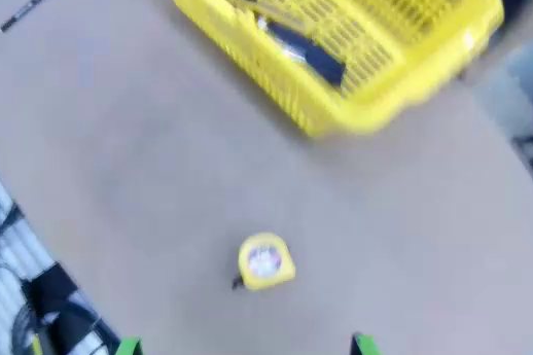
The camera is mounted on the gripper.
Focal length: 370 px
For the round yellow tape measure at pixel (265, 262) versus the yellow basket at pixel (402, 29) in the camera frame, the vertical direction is down.
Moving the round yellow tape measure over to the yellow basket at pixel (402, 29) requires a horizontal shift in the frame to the right.
